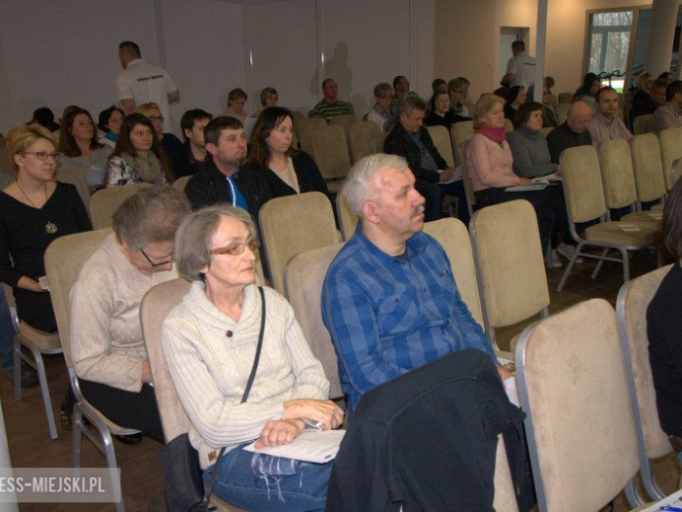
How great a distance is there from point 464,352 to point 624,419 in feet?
2.24

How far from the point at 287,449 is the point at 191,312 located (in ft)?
1.43

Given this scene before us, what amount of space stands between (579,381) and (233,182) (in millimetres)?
2451

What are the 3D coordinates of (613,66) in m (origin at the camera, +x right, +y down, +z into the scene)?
(5.74, -3.99, 13.71)

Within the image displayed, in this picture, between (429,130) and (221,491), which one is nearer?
(221,491)

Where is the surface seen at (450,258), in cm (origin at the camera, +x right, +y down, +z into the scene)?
(42, 1, 249)

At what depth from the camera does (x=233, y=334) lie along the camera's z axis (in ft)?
5.63

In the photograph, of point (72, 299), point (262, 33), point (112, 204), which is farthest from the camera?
point (262, 33)

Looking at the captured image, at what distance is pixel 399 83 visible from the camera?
9.00 metres

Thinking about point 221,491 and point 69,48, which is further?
point 69,48

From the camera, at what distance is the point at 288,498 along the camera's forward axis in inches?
61.9

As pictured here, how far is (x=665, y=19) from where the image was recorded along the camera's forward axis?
12392 millimetres

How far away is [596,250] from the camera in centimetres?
548

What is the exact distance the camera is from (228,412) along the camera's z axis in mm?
1625

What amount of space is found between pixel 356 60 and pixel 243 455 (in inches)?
405

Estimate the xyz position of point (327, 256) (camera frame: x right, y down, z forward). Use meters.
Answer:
(-0.05, 0.00, 2.20)

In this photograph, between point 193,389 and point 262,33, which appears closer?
point 193,389

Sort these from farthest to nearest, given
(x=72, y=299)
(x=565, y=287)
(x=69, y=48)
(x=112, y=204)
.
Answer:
(x=69, y=48) → (x=565, y=287) → (x=112, y=204) → (x=72, y=299)

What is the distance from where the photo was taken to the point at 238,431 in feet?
5.32

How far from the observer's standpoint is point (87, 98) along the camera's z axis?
27.9 ft

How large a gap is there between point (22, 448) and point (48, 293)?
2.21ft

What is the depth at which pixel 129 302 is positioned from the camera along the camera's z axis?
2.09 meters

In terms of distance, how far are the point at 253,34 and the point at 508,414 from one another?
414 inches
